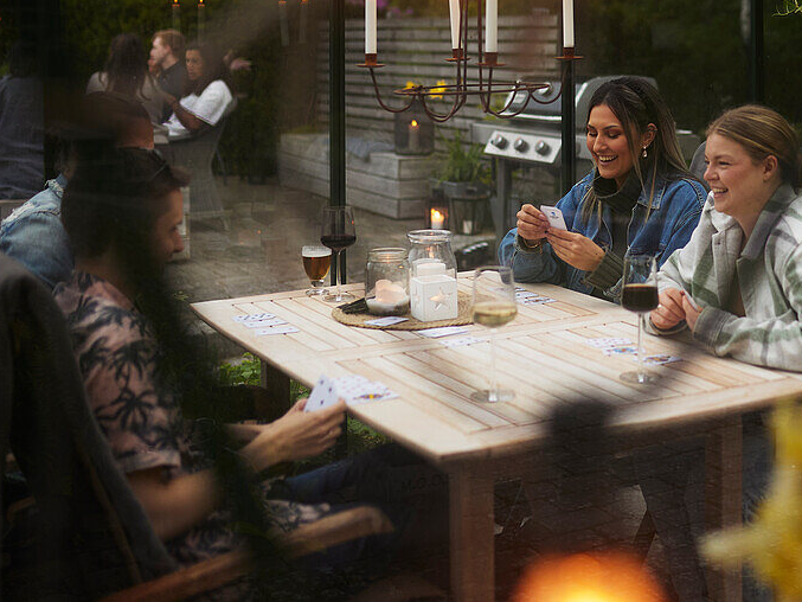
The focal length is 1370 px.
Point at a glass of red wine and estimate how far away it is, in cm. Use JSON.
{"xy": [639, 306], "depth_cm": 229.1}
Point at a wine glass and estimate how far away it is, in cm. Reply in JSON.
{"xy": [493, 316], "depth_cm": 217.3}
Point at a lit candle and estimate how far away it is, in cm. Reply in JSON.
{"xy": [492, 14], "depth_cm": 261.2}
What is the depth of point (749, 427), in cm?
174.4
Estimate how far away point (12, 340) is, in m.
1.482
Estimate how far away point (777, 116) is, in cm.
248.5
